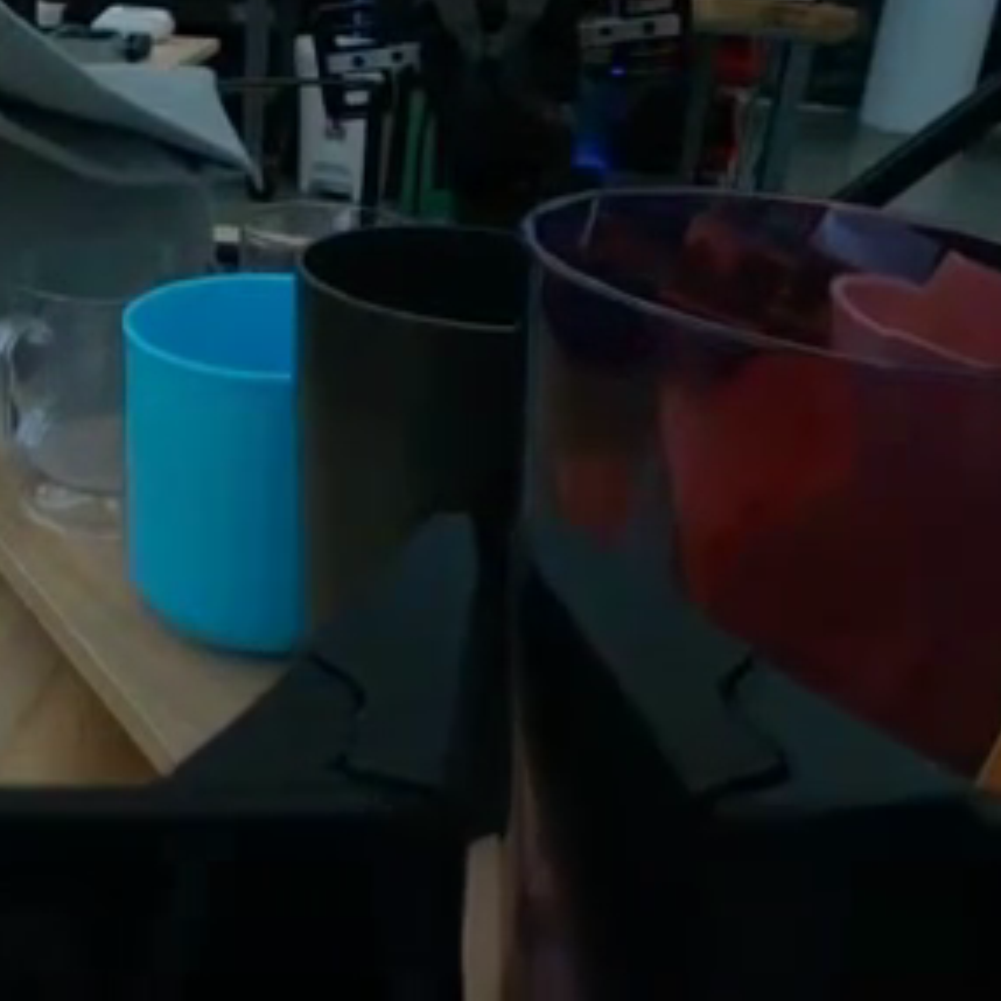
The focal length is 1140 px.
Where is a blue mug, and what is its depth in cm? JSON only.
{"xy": [211, 456], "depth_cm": 29.5}
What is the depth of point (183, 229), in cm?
41.1
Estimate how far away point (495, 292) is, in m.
0.280
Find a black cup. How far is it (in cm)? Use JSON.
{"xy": [376, 386], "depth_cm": 22.5}
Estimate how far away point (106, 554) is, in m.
0.367
